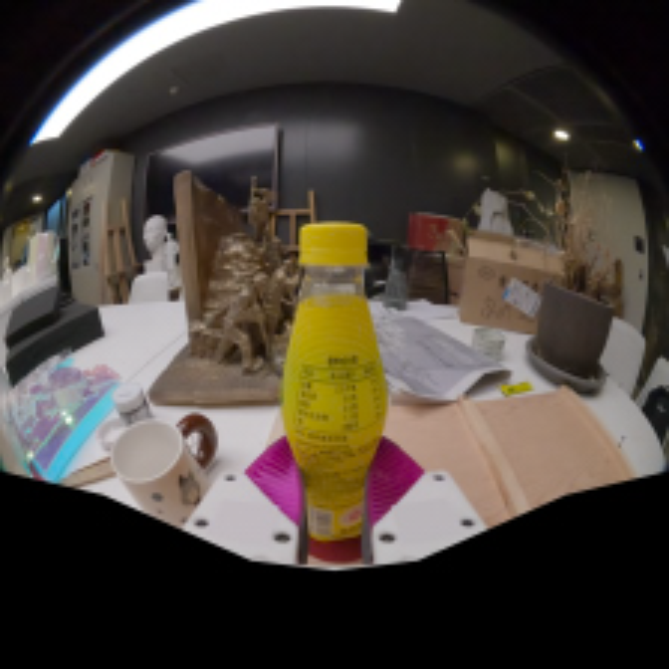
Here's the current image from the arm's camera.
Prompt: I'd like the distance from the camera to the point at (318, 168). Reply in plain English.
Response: 2.03 metres.

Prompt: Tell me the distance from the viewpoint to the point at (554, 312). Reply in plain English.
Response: Somewhere near 0.41 metres.

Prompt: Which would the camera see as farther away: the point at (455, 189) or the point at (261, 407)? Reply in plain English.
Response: The point at (455, 189).

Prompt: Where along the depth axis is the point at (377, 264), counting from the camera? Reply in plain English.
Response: The camera is 2.04 metres from the point at (377, 264).

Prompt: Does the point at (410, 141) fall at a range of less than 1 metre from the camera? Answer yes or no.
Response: No

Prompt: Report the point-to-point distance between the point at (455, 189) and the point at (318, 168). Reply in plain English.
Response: Estimated: 1.35 metres.

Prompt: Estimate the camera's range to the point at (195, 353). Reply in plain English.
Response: It's 0.47 metres away.

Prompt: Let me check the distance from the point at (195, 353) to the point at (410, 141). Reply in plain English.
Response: Looks like 2.59 metres.

